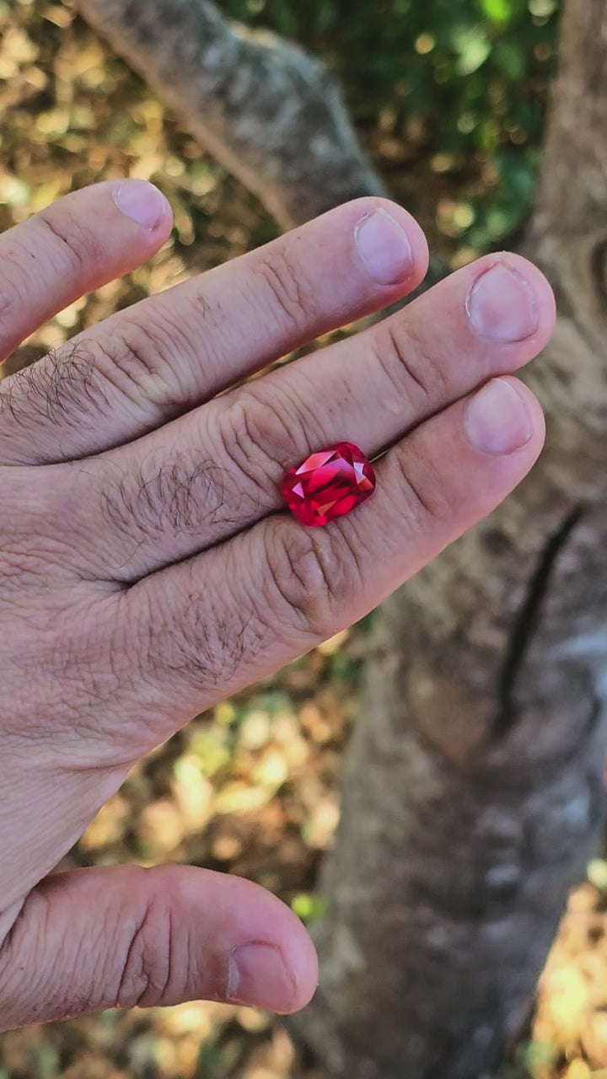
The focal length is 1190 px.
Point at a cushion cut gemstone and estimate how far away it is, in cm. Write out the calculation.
Location: (329, 485)
Endpoints: (289, 508), (368, 461)
Size in pixels = √((368 − 289)² + (508 − 461)²) = 92 px
Physical size ≈ 1.4 cm
Distance = focal length × physical size / size in pixels = 1190 × 1.4 / 92 = 18.1 cm
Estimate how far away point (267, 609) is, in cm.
18.6
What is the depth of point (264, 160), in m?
0.248
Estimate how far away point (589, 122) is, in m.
0.206
